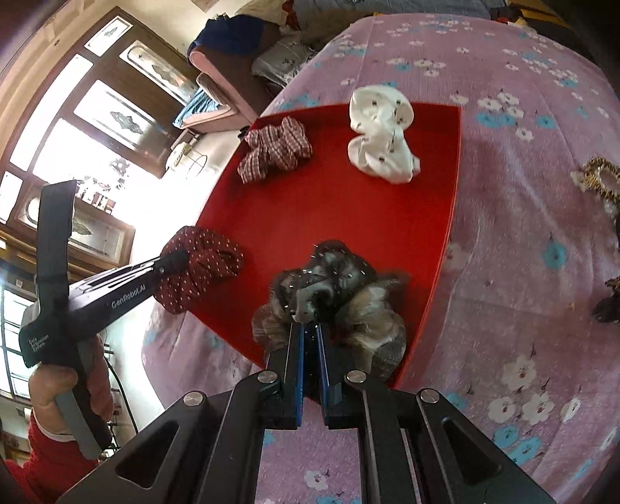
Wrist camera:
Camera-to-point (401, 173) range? 0.132 meters.
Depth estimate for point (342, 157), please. 0.205 meters.
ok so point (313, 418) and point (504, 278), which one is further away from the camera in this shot Point (313, 418).
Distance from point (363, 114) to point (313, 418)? 0.214 meters.
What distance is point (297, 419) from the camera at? 0.065 meters.
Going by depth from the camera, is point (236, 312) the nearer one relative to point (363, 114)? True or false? False.
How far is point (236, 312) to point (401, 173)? 0.176 meters.
